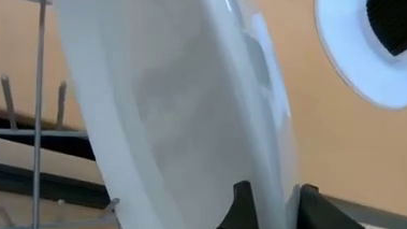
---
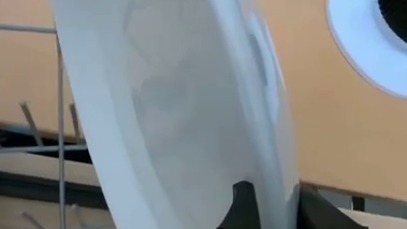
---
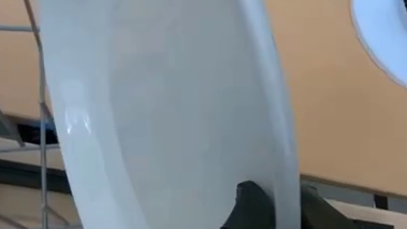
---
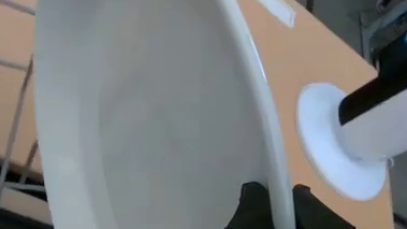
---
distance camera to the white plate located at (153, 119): 7 inches
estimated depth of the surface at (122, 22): 7 inches
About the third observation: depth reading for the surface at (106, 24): 7 inches
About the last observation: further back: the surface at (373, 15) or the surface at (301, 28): The surface at (373, 15)
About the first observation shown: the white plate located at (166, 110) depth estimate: 6 inches
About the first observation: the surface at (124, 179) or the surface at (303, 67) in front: The surface at (124, 179)
